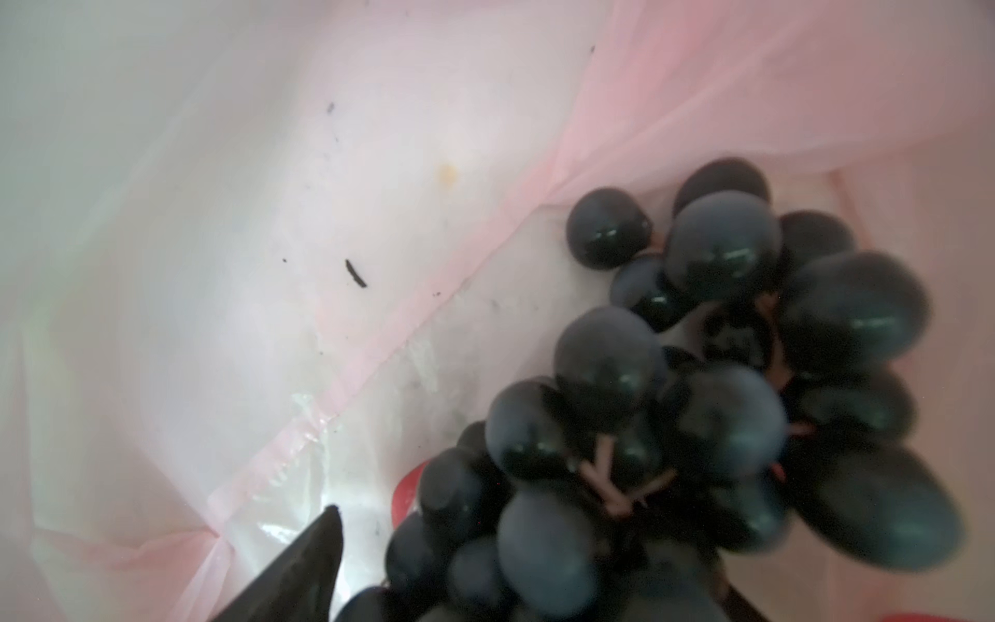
In the tool frame, the up-or-down offset from the tool line to the bag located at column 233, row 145 is 8.6 cm up.
The forward offset of the bag from the gripper's fingertips along the gripper's pointing direction is 7.7 cm.
In the left-right direction, the bag is displaced from the claw by 8.8 cm to the left.
